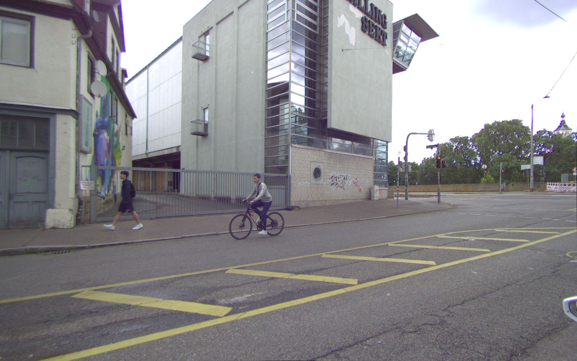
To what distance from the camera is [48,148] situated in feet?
30.4

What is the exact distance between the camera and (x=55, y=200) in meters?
9.35

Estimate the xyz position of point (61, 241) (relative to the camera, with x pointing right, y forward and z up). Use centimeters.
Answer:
(-585, 754, -143)

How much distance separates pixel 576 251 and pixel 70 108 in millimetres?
14088

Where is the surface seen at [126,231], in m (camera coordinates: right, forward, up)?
(-4.95, 8.94, -1.42)

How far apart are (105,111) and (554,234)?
18573 millimetres

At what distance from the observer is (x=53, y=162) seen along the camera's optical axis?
9307mm

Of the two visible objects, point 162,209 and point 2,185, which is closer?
point 2,185

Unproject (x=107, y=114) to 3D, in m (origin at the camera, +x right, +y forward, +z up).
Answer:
(-9.55, 15.38, 3.41)

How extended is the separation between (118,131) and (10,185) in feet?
33.7

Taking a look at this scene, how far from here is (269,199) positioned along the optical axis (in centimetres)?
899

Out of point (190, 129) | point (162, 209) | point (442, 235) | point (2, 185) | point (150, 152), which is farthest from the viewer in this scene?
point (150, 152)

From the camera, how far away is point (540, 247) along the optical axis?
6749 millimetres

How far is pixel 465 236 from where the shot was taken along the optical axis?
26.1 feet

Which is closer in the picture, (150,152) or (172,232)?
(172,232)

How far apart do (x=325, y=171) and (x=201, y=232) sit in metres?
12.1

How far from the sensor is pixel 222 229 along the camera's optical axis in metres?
9.72

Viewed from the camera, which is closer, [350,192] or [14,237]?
[14,237]

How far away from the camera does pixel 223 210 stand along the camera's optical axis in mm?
14212

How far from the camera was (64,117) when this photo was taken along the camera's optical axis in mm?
9413

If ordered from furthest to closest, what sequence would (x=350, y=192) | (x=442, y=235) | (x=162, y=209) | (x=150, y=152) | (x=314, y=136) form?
1. (x=150, y=152)
2. (x=350, y=192)
3. (x=314, y=136)
4. (x=162, y=209)
5. (x=442, y=235)

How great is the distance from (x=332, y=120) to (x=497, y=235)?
40.2 feet

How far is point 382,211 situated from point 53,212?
13555 millimetres
